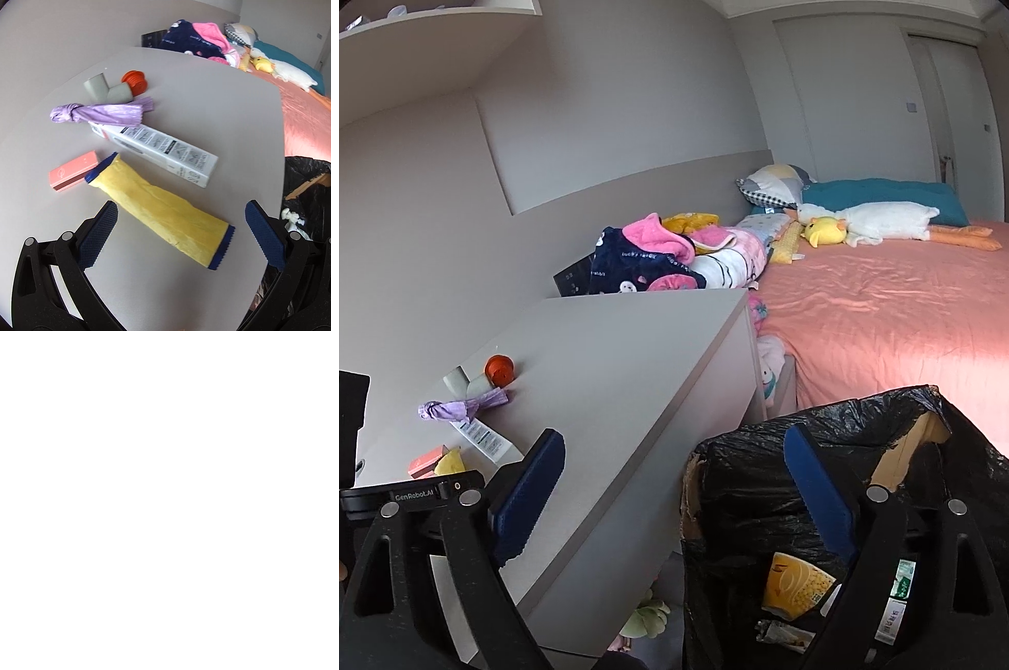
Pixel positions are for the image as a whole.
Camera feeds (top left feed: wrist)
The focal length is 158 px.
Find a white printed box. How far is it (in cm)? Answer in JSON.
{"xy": [161, 150], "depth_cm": 15.0}
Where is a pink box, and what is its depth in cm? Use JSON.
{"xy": [73, 174], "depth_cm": 13.5}
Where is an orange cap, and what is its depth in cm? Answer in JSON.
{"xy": [134, 80], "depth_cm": 21.3}
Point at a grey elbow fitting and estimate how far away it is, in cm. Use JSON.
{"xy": [107, 89], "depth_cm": 19.4}
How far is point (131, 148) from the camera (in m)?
0.171
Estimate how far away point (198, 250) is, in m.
0.116
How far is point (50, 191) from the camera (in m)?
0.137
